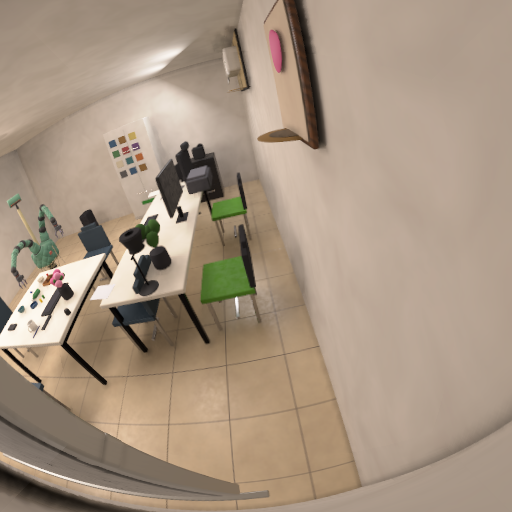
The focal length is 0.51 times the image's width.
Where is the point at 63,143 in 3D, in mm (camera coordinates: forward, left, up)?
(4289, 4261, 2490)

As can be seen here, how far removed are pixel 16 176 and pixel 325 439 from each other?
7.369 m

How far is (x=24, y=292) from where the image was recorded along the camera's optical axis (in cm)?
377.8

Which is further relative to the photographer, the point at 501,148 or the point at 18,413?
the point at 501,148

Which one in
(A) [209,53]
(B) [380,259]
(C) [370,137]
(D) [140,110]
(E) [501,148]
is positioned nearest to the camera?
(E) [501,148]

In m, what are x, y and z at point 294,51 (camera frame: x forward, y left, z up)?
(0.662, -0.126, 0.667)

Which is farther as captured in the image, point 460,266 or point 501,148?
point 460,266

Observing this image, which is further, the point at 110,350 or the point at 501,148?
the point at 110,350

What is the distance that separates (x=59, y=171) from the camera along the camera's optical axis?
4.623 m

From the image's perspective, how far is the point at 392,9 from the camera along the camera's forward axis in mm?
250

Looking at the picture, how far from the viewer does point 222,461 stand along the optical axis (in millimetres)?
1398

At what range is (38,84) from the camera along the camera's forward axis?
1.435 meters

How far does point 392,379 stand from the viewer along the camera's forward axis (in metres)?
0.653

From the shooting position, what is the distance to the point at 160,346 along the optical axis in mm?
2345

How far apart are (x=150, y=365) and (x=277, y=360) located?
3.914ft

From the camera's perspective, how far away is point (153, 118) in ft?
14.484

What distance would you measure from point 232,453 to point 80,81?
4.000m

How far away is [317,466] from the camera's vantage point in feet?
4.161

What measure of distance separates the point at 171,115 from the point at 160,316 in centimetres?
390.6

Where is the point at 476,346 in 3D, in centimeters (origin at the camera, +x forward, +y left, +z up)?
(29.4, -35.3, -14.5)

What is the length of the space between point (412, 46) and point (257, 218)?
3.781m

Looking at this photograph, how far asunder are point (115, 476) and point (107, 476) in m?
0.037

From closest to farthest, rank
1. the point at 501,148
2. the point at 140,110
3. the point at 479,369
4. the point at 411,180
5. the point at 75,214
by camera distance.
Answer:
the point at 501,148, the point at 479,369, the point at 411,180, the point at 140,110, the point at 75,214
